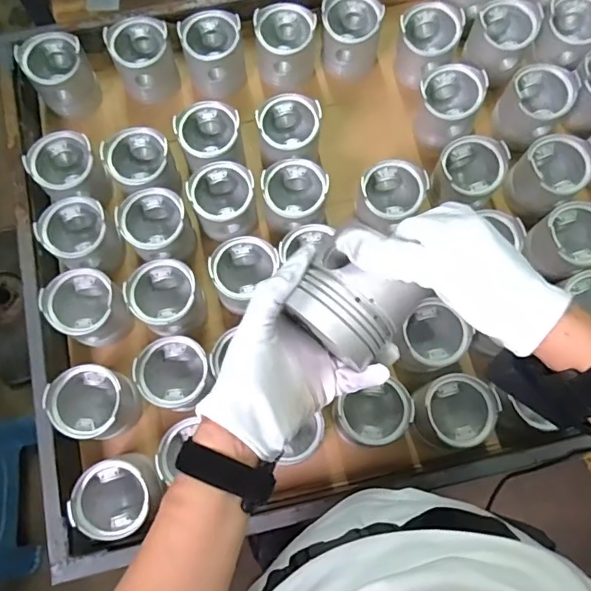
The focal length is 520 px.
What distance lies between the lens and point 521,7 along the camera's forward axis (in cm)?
72.4

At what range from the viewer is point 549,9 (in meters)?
0.713

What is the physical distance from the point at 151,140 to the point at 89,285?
0.215 meters

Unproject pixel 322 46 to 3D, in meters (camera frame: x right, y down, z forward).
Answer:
(0.041, -0.372, 0.787)

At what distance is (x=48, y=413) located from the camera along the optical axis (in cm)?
58.9

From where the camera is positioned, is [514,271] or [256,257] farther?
[256,257]

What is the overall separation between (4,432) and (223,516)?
38.65 inches

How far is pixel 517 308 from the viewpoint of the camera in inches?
13.21

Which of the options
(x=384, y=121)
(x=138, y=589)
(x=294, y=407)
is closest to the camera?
(x=138, y=589)

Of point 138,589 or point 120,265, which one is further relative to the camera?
point 120,265

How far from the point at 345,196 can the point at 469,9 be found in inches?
13.19

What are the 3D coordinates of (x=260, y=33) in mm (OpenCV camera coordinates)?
(-50, -378, 759)

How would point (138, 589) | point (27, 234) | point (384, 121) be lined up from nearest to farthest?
1. point (138, 589)
2. point (27, 234)
3. point (384, 121)

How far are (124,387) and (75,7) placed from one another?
121.2 centimetres

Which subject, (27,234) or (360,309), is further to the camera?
(27,234)

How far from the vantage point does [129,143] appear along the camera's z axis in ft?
2.316

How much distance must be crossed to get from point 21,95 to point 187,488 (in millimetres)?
680

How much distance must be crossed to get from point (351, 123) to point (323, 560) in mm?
637

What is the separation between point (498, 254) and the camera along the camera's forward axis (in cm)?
33.8

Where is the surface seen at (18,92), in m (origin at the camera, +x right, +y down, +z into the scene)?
(-0.400, -0.293, 0.754)

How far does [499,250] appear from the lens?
33.8 cm

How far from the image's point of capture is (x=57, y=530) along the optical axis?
1.894ft

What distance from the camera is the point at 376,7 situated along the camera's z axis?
0.739 meters
